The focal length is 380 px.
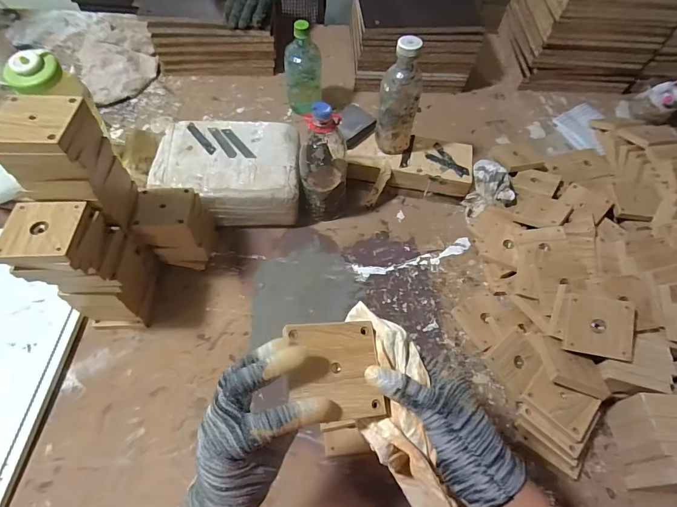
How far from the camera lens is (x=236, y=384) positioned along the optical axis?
28.3 centimetres

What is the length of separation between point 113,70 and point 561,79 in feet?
3.749

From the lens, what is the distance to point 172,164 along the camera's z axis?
69.2 cm

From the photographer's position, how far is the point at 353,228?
759mm

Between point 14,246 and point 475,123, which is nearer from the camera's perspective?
point 14,246

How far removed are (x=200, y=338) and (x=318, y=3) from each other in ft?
3.818

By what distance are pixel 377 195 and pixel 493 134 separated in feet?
1.312

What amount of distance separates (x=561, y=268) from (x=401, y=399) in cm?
43.8

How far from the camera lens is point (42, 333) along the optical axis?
588mm

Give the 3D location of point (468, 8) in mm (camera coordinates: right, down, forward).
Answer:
(279, -527, 811)

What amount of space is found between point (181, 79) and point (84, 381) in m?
0.745

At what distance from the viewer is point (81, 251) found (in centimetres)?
45.7

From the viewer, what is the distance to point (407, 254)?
73.5cm

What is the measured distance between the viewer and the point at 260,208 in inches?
27.45

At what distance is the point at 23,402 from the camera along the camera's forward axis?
52.8 cm

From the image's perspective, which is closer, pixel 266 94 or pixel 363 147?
pixel 363 147

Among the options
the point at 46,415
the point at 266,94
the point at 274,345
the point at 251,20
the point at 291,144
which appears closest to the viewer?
the point at 274,345

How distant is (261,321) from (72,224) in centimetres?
30.8

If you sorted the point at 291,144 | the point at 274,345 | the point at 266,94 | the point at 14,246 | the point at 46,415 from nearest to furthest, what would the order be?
the point at 274,345, the point at 14,246, the point at 46,415, the point at 291,144, the point at 266,94

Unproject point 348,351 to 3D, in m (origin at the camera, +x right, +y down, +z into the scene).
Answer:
(0.009, 0.087, 0.335)

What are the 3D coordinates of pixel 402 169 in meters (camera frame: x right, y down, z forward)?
(0.127, -0.168, 0.754)

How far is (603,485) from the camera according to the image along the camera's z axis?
20.39 inches
